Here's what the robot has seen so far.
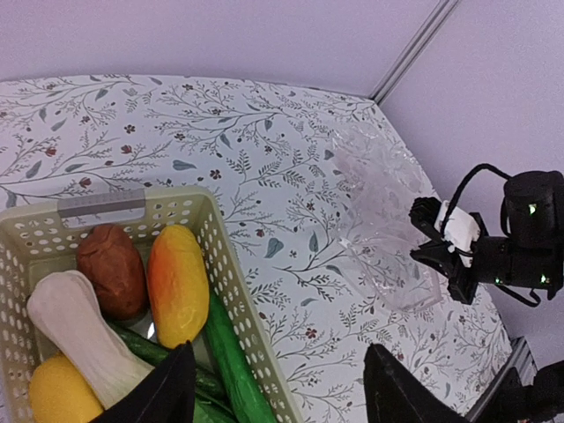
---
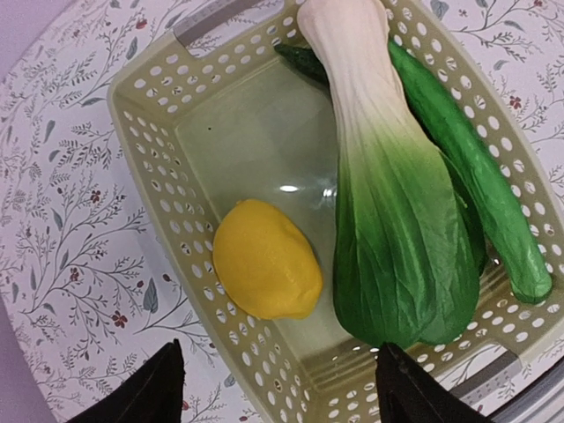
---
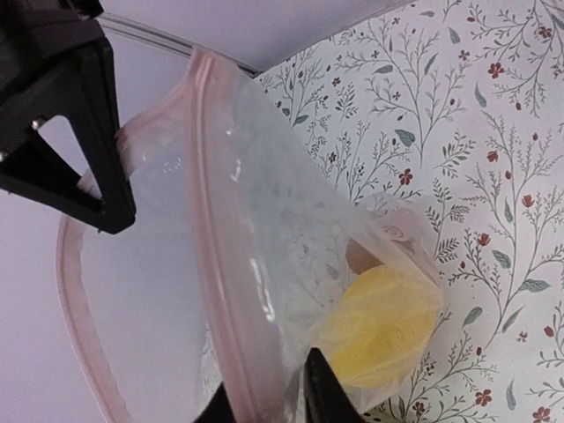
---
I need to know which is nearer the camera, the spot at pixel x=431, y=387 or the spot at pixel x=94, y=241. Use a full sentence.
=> In the depth comparison of the spot at pixel x=431, y=387 and the spot at pixel x=94, y=241, the closer one is the spot at pixel x=431, y=387.
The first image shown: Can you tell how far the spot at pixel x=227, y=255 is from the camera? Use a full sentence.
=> From the lens, the spot at pixel x=227, y=255 is about 10.0 inches away.
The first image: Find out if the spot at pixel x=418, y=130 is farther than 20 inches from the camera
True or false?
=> true
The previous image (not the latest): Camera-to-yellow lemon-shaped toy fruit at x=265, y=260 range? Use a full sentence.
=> The z-distance from the camera to the yellow lemon-shaped toy fruit at x=265, y=260 is 6.8 inches.
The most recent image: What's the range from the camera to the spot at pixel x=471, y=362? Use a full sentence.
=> Along the camera's viewing axis, the spot at pixel x=471, y=362 is 8.6 inches out.
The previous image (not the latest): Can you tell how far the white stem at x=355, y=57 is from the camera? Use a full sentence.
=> The distance from the camera to the white stem at x=355, y=57 is 6.1 inches.
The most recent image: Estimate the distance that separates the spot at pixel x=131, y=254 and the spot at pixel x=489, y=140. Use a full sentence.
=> Taking depth into account, the spot at pixel x=131, y=254 and the spot at pixel x=489, y=140 are 25.0 inches apart.
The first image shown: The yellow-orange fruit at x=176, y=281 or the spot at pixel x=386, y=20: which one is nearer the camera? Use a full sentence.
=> Looking at the yellow-orange fruit at x=176, y=281 and the spot at pixel x=386, y=20, the camera sits closer to the yellow-orange fruit at x=176, y=281.
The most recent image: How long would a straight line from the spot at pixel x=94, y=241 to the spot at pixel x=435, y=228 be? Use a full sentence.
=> The distance of the spot at pixel x=94, y=241 from the spot at pixel x=435, y=228 is about 23.2 inches.
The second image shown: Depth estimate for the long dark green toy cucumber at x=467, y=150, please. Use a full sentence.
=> By my estimate, the long dark green toy cucumber at x=467, y=150 is 6.3 inches from the camera.
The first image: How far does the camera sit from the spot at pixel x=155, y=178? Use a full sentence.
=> The spot at pixel x=155, y=178 has a depth from the camera of 14.0 inches.
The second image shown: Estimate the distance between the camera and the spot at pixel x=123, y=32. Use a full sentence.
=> The spot at pixel x=123, y=32 is at a depth of 11.1 inches.
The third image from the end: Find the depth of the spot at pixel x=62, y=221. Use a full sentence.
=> Seen from the camera, the spot at pixel x=62, y=221 lies at a depth of 8.5 inches.
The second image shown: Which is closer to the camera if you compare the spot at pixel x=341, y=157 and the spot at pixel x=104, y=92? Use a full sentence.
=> Between the spot at pixel x=341, y=157 and the spot at pixel x=104, y=92, the one closer to the camera is the spot at pixel x=341, y=157.
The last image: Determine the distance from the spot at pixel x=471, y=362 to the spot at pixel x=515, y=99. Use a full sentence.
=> The segment joining the spot at pixel x=471, y=362 and the spot at pixel x=515, y=99 has a length of 10.2 inches.
